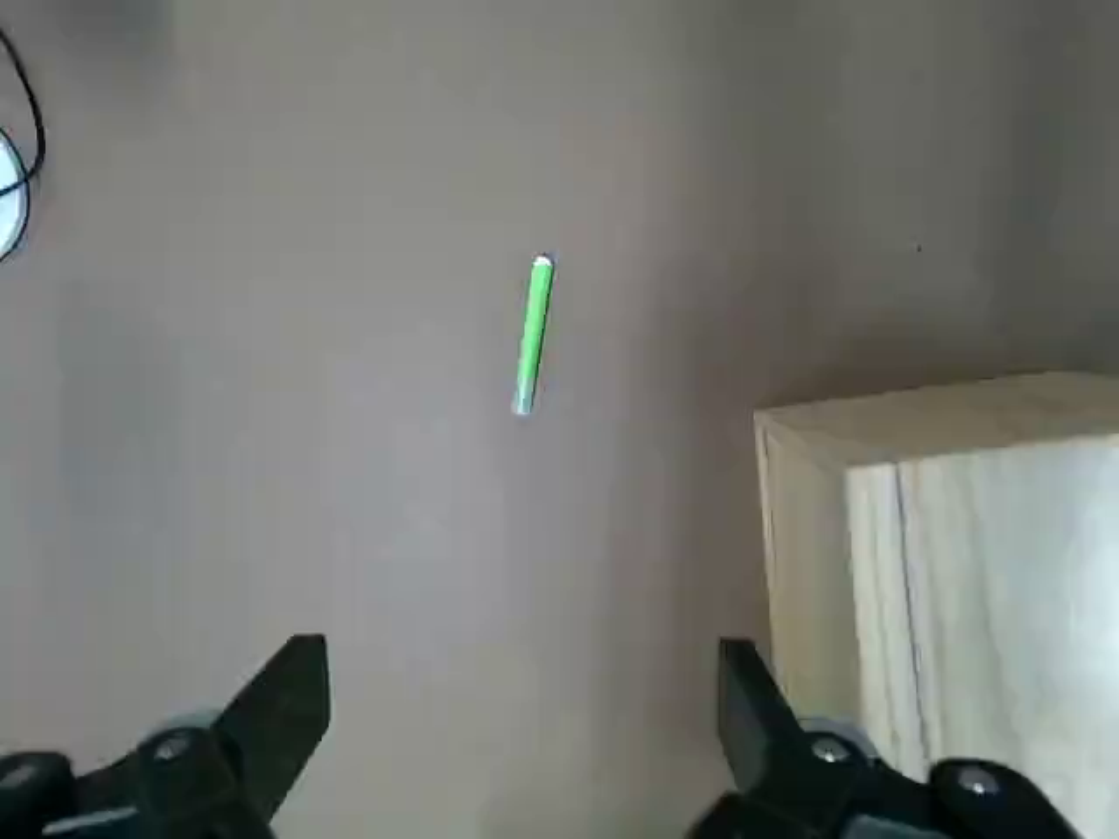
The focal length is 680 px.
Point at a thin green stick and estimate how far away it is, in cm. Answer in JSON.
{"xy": [532, 338], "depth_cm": 57.5}
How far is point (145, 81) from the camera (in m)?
0.548
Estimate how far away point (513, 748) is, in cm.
64.3
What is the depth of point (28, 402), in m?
0.598
